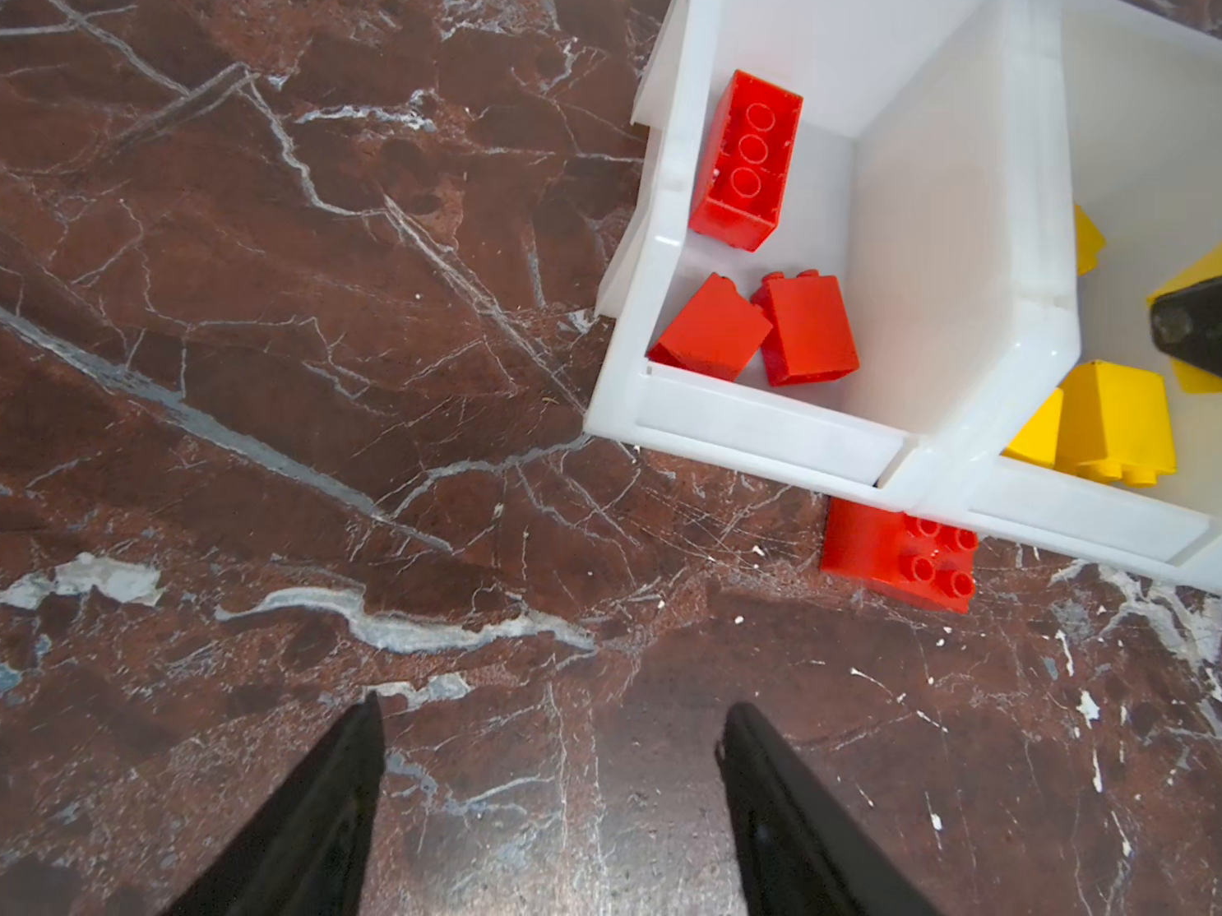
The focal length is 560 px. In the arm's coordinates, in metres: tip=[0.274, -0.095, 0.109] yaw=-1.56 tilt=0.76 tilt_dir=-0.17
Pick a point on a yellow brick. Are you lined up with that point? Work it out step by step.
Yellow brick: pixel (1116, 434)
Spot straight below the gripper: (496, 663)
Error right in the picture: about 0.234 m
Error up in the picture: about 0.075 m
Picture right, in the arm's axes = (cos(yaw), sin(yaw)) = (cos(-1.56), sin(-1.56)) = (0.011, -1.000)
Picture up, in the arm's axes = (-sin(yaw), cos(yaw)) = (1.000, 0.011)
Move = error right * picture right + error up * picture up = 0.234 * (0.011, -1.000) + 0.075 * (1.000, 0.011) = (0.078, -0.233) m
New position = tip + move = (0.274, -0.095) + (0.078, -0.233) = (0.352, -0.328) m
Length of the move = sqrt(0.078^2 + (-0.233)^2) = 0.246 m
Lined up (within 0.02 m)? 0.246 >= 0.02, so no
